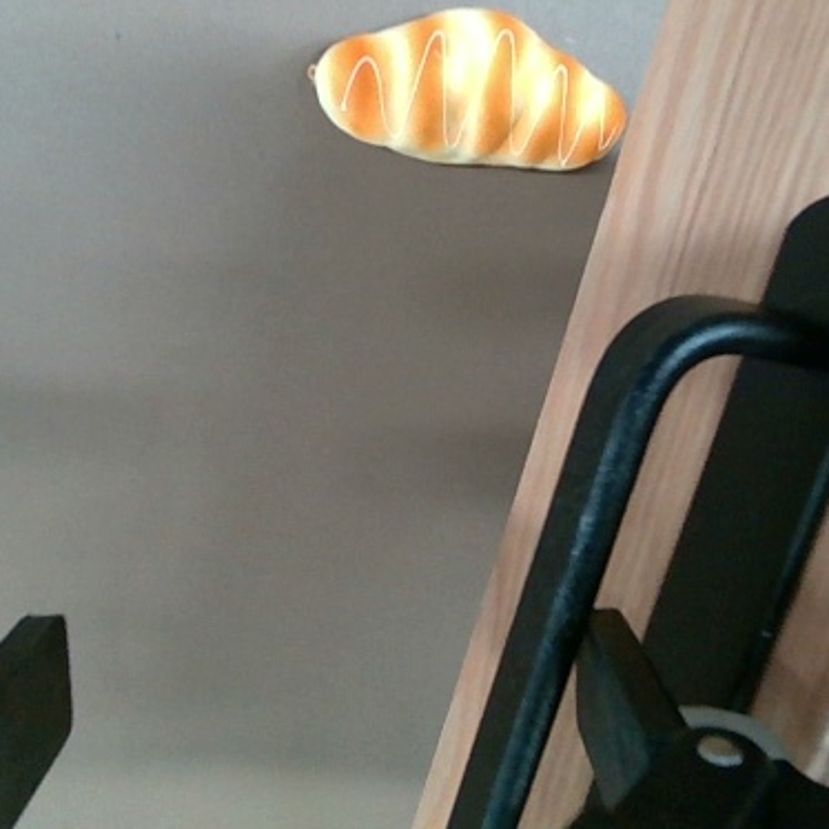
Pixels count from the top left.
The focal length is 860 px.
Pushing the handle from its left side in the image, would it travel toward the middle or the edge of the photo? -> the edge
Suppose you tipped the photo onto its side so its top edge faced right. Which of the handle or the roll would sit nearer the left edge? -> the handle
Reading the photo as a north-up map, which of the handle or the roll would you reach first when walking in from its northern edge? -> the roll
